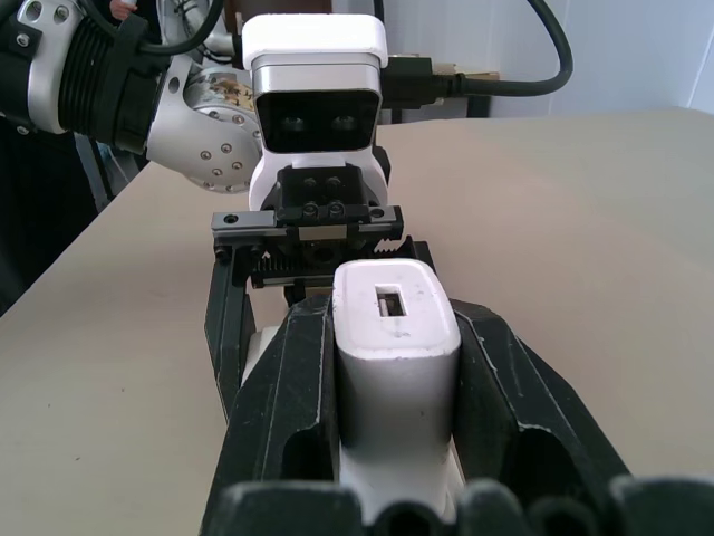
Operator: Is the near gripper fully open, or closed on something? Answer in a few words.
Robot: Closed on a white object
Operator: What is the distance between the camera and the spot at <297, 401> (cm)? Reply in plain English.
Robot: Close to 6.0 centimeters.
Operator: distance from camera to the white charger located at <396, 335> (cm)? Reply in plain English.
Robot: Close to 7.6 centimeters.
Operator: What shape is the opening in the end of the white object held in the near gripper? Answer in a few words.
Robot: A small rectangle
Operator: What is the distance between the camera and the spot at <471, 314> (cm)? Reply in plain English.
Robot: 8.1 centimeters, roughly.
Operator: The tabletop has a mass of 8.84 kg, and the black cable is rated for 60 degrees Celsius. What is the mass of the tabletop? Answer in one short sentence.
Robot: The tabletop has a mass of 8.84 kg.
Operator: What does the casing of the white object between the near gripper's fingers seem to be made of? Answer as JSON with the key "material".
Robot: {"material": "plastic"}
